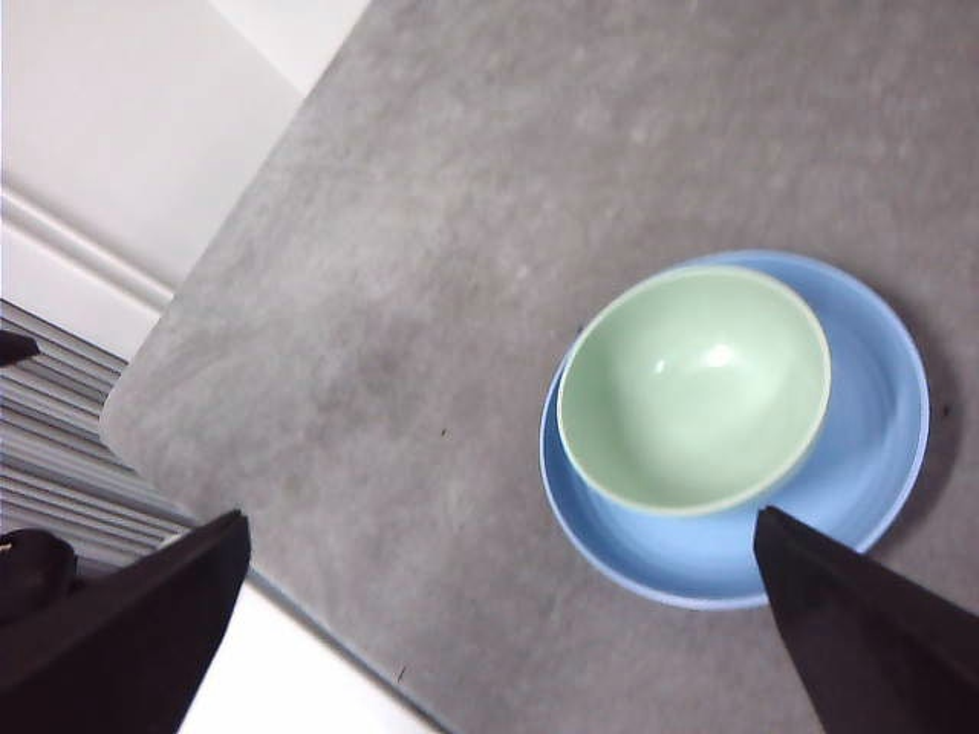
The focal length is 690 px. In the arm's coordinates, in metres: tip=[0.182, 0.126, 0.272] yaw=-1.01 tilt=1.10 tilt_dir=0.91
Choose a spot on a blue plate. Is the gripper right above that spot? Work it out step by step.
Blue plate: pixel (681, 561)
Spot straight below the gripper: (831, 726)
Offset right in the image ≈ -0.051 m
Offset up in the image ≈ 0.077 m
Image right, in the arm's axes = (cos(yaw), sin(yaw)) = (cos(-1.01), sin(-1.01)) = (0.532, -0.847)
Image up, in the arm's axes = (-sin(yaw), cos(yaw)) = (0.847, 0.532)
Move = offset right × image right + offset up × image up = -0.051 × (0.532, -0.847) + 0.077 × (0.847, 0.532) = (0.038, 0.084) m
Target = tip + move = (0.182, 0.126) + (0.038, 0.084) = (0.220, 0.210) m
Distance to move = √(0.038² + 0.084²) = 0.092 m
Lined up (within 0.02 m)? 0.092 ≥ 0.02, so no
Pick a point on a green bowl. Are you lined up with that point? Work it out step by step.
Green bowl: pixel (695, 390)
Spot straight below the gripper: (831, 726)
Offset right in the image ≈ -0.027 m
Offset up in the image ≈ 0.173 m
Image right, in the arm's axes = (cos(yaw), sin(yaw)) = (cos(-1.01), sin(-1.01)) = (0.532, -0.847)
Image up, in the arm's axes = (-sin(yaw), cos(yaw)) = (0.847, 0.532)
Move = offset right × image right + offset up × image up = -0.027 × (0.532, -0.847) + 0.173 × (0.847, 0.532) = (0.132, 0.115) m
Target = tip + move = (0.182, 0.126) + (0.132, 0.115) = (0.314, 0.241) m
Distance to move = √(0.132² + 0.115²) = 0.175 m
Lined up (within 0.02 m)? 0.175 ≥ 0.02, so no
